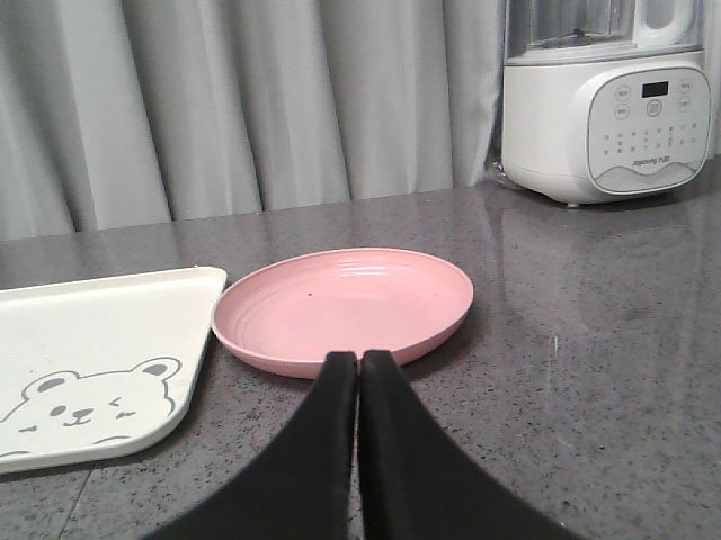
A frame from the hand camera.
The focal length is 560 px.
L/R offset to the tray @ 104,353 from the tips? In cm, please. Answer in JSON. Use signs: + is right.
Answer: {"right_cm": -19}
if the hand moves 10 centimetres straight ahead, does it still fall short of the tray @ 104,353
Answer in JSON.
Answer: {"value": true}
